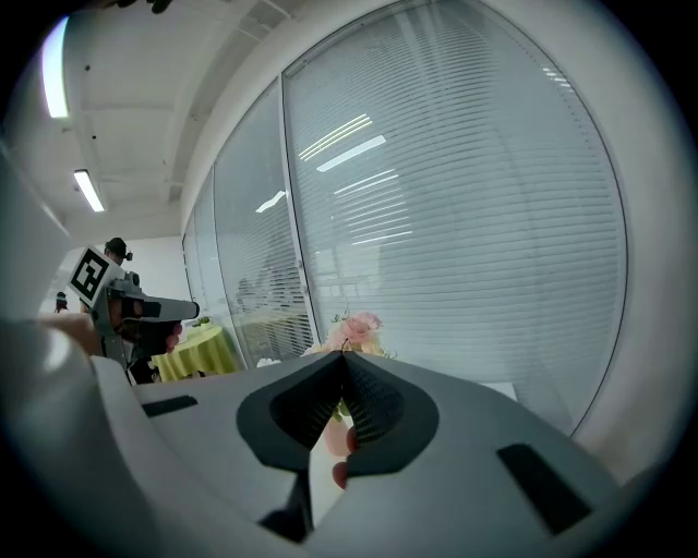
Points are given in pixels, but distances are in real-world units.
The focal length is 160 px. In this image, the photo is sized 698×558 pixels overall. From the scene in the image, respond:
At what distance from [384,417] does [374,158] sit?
57.9 centimetres

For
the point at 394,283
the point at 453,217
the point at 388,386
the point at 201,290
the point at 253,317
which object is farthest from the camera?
the point at 201,290

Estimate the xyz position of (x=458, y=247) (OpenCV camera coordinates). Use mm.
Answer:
(288, -70, 371)

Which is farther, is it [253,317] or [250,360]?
[250,360]

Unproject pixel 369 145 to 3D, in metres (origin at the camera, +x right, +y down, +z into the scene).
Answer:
(0.075, -0.415, 0.445)

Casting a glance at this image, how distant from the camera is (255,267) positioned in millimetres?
897

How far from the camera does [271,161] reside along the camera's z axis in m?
0.702

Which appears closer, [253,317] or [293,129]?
[293,129]

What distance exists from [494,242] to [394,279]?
0.288 m

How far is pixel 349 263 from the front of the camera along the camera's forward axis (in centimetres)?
55.7

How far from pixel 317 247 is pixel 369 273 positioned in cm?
22.9

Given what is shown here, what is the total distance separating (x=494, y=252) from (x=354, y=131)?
1.854 feet

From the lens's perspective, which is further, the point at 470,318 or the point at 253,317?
the point at 253,317

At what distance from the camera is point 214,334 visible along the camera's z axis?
52.72 inches

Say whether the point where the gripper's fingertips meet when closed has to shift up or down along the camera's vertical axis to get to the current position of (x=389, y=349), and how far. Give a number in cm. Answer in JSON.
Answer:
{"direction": "down", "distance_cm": 20.0}

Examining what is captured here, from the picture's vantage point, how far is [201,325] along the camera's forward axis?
1447 mm

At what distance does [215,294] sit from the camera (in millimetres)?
1499

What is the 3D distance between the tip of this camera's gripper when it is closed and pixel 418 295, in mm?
405

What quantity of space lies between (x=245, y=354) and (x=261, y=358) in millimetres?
342

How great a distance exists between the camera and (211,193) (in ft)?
4.176

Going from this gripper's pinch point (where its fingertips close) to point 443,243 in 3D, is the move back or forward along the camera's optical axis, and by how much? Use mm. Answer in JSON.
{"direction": "forward", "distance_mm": 284}

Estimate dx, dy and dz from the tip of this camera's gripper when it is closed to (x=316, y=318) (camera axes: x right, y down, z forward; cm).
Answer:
(-11.6, 13.2, 57.2)

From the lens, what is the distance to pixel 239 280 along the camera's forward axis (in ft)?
3.476

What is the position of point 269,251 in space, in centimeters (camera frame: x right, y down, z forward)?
(-38.5, -12.2, 79.1)

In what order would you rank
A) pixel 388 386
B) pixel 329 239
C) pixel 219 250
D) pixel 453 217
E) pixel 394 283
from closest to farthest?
pixel 388 386 → pixel 453 217 → pixel 394 283 → pixel 329 239 → pixel 219 250

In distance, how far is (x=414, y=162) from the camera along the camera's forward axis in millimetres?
388

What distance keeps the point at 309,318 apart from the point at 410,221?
0.539 m
